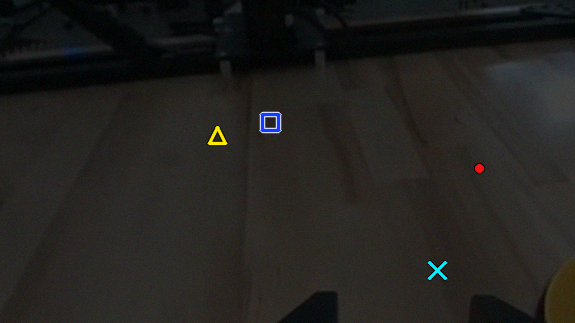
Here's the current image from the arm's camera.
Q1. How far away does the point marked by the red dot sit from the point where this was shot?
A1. Depth: 459 millimetres.

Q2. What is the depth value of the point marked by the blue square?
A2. Its depth is about 590 millimetres.

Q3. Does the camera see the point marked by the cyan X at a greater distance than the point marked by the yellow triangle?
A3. no

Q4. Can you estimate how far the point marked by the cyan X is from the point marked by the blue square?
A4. 279 millimetres

